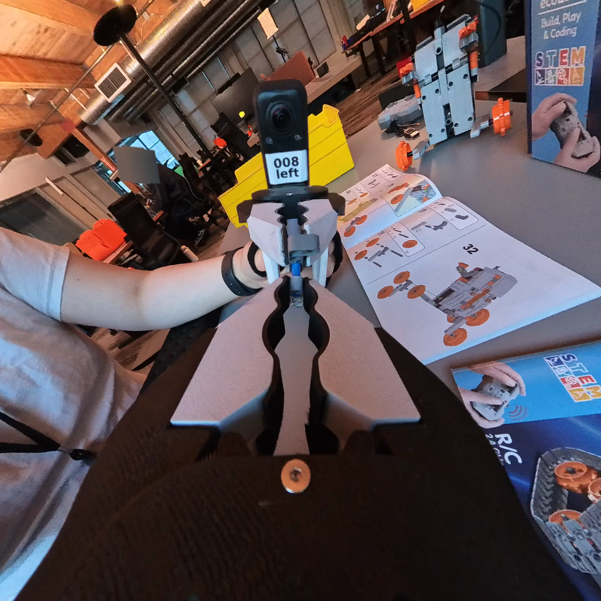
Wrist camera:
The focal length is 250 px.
At what distance from the camera does pixel (x=11, y=10) appear? 307.3 cm
From this vantage point, how far off is pixel (x=412, y=45)? 240.3 cm
Distance, pixel (x=193, y=527) to pixel (x=300, y=241)? 10.5 cm
From where this photo was taken, how far away is pixel (x=407, y=599)? 3.7 cm
which of pixel (x=401, y=462) and pixel (x=513, y=296) does the camera see from farther away pixel (x=513, y=296)
quick check: pixel (x=300, y=241) or pixel (x=193, y=527) closer to cam? pixel (x=193, y=527)
